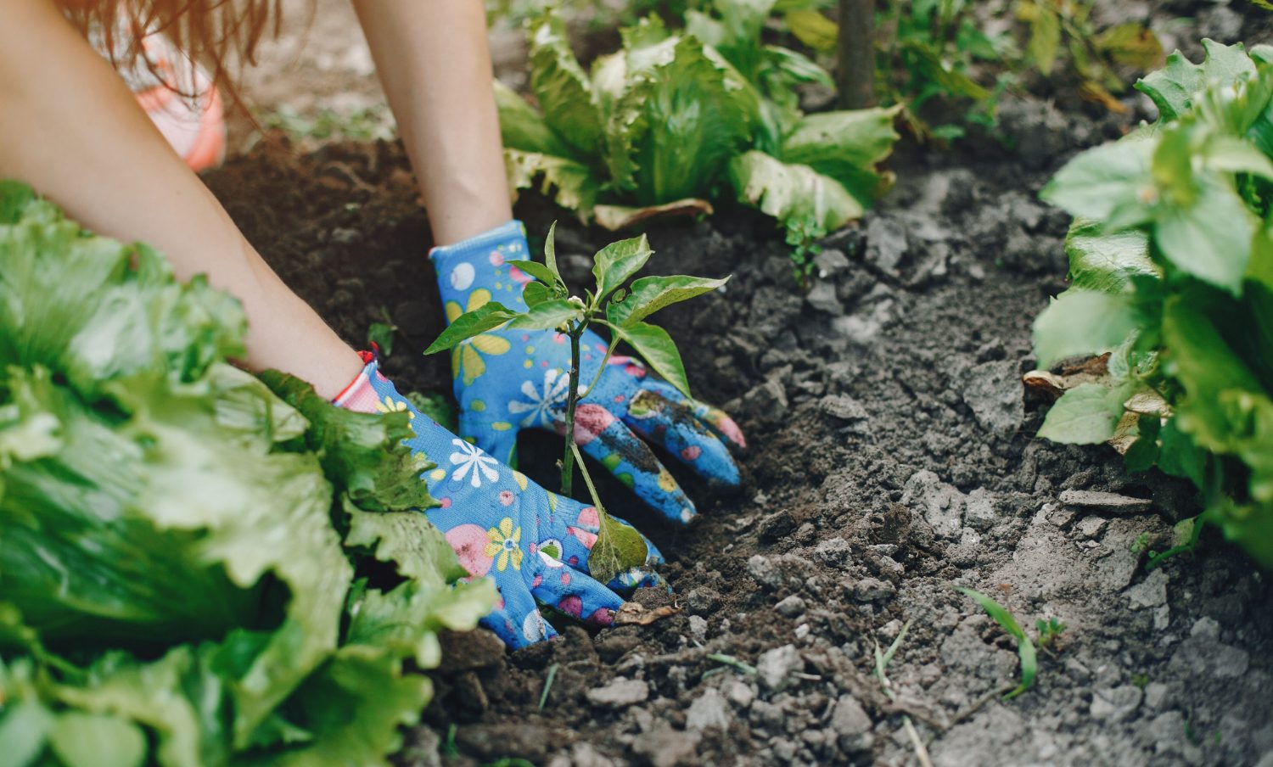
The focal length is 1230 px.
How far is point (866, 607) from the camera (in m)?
0.65
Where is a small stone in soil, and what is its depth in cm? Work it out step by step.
Location: (1105, 501)
Endpoints: (1061, 496), (1150, 505)
Span in pixels = sqrt((1150 - 1061)**2 + (505 - 496)**2) = 89 px
Actual span ~ 4.9 cm
Depth = focal length * actual span / span in pixels = 1230 * 4.9 / 89 = 67.7 cm
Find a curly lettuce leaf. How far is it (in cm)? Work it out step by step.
Location: (677, 124)
Endpoints: (638, 203), (709, 58)
Span in pixels = sqrt((709 - 638)**2 + (203 - 58)**2) = 161 px
Actual span ~ 10.6 cm
Depth = focal length * actual span / span in pixels = 1230 * 10.6 / 161 = 81.0 cm
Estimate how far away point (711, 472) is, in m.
0.74
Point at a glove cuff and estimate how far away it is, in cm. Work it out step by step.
Location: (481, 270)
Endpoints: (442, 294), (526, 244)
Span in pixels = sqrt((526 - 442)**2 + (294 - 244)**2) = 98 px
Actual span ~ 6.2 cm
Depth = focal length * actual span / span in pixels = 1230 * 6.2 / 98 = 77.8 cm
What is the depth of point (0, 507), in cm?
52.9
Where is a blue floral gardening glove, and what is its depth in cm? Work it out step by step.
Location: (509, 527)
Endpoints: (354, 382), (611, 618)
Span in pixels = sqrt((611 - 354)**2 + (618 - 382)**2) = 349 px
Actual span ~ 19.4 cm
Depth = focal length * actual span / span in pixels = 1230 * 19.4 / 349 = 68.4 cm
